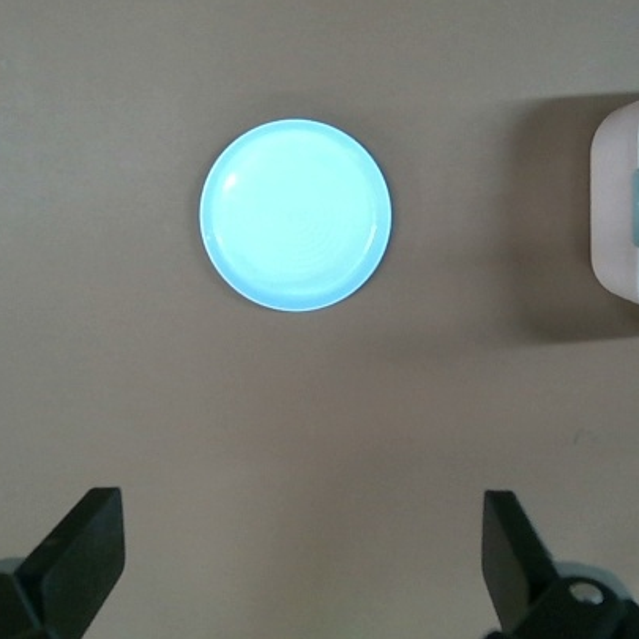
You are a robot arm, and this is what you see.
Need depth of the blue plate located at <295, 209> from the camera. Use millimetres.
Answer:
607 millimetres
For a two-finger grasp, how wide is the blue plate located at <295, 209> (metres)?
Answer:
0.185 metres
